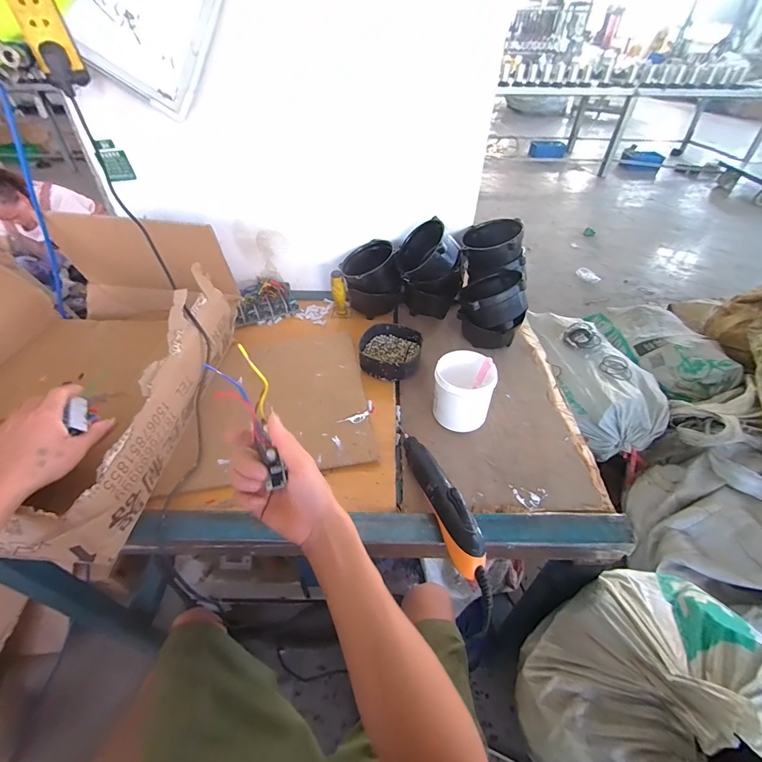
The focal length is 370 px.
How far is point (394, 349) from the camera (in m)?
0.717
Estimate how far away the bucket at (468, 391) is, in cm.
62.9
